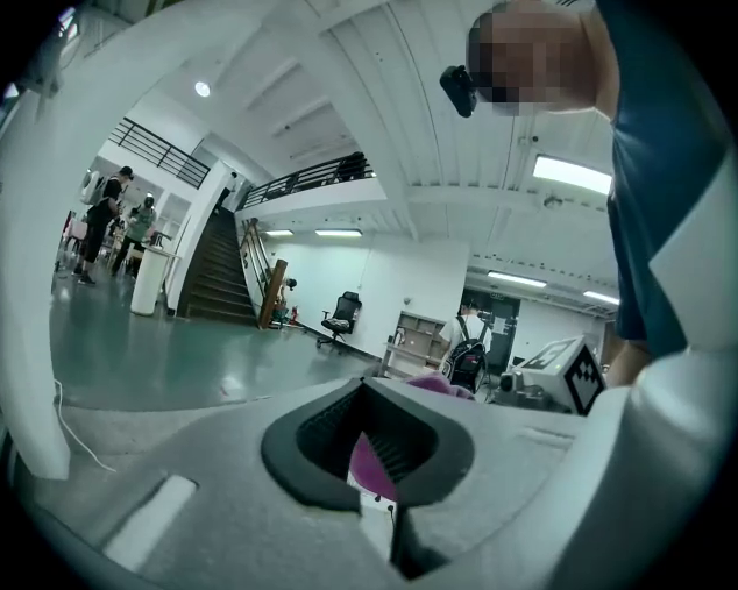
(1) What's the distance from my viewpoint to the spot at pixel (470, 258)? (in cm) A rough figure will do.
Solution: I'd say 349cm.
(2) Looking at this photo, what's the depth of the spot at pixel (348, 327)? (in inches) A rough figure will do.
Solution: Roughly 125in.
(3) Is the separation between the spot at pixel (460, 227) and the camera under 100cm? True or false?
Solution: false
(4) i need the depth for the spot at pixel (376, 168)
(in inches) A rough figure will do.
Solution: Somewhere near 67in.
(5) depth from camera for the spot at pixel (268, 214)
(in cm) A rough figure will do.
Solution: The camera is 362cm from the spot at pixel (268, 214).
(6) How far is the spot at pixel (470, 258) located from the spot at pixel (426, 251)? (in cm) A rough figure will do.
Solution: That's roughly 117cm.
